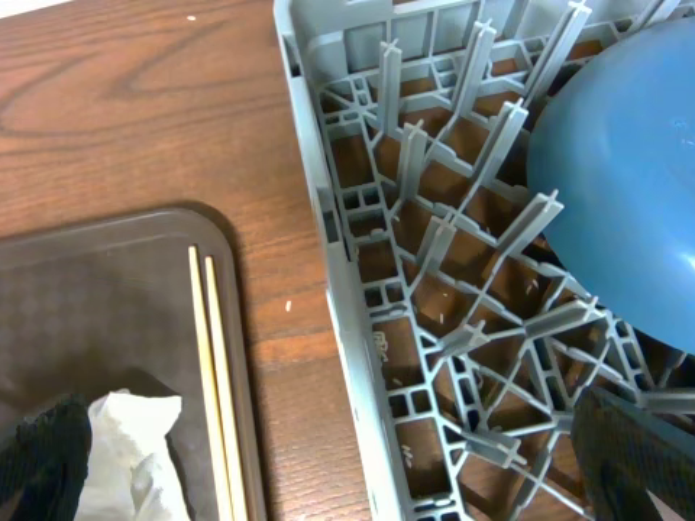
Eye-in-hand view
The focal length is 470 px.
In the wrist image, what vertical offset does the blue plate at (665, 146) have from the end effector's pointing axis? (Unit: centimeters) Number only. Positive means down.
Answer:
-2.8
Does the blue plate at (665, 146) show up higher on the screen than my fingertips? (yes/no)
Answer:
Yes
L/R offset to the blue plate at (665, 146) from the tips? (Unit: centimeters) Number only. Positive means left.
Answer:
-15.5
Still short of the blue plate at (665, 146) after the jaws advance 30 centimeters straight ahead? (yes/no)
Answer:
No
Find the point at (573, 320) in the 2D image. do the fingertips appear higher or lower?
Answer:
Lower
